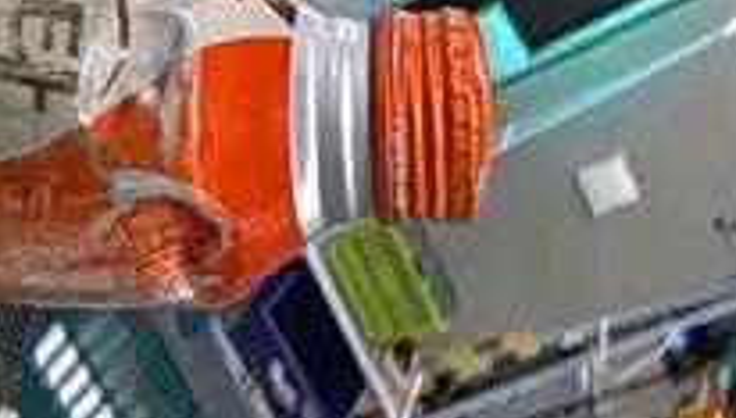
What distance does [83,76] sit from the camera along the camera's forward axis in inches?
4.71

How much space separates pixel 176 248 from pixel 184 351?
0.304m

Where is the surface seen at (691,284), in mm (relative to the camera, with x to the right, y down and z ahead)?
(847, 191, 2116)

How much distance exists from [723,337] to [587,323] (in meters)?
4.267

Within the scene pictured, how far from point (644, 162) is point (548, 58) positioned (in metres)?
0.365

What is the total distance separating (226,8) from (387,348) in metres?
1.983

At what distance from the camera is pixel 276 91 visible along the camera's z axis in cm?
12.8

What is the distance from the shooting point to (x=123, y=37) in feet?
0.396

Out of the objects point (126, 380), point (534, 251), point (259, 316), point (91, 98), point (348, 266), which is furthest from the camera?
point (534, 251)

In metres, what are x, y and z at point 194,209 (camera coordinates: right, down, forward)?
(-0.028, 0.000, 0.124)

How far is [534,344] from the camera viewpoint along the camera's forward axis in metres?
2.191

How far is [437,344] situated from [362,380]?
0.337 m

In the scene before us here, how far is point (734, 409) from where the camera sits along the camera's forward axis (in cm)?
589.6

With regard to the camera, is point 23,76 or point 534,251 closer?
point 23,76

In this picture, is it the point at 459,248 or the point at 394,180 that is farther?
the point at 459,248

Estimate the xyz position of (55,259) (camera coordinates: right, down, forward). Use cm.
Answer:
(-5.3, 0.8, 13.0)

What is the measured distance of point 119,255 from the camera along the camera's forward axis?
12.9 centimetres

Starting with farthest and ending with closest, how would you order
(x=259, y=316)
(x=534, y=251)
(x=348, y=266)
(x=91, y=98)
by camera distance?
1. (x=534, y=251)
2. (x=348, y=266)
3. (x=259, y=316)
4. (x=91, y=98)

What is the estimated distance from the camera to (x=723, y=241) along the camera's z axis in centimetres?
206.5

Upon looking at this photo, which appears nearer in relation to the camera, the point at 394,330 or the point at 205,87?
the point at 205,87

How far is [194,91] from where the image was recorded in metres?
0.121

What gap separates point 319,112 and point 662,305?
2.046m

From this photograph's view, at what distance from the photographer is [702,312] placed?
186.6 cm
